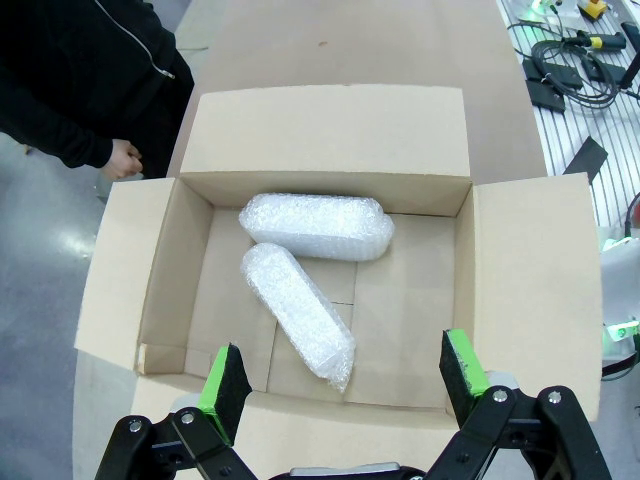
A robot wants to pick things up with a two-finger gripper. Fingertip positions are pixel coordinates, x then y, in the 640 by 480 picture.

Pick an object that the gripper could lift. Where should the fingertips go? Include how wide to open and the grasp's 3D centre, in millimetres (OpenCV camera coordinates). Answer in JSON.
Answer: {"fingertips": [[279, 333], [333, 292]], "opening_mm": 76, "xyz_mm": [-15, 77, 399]}

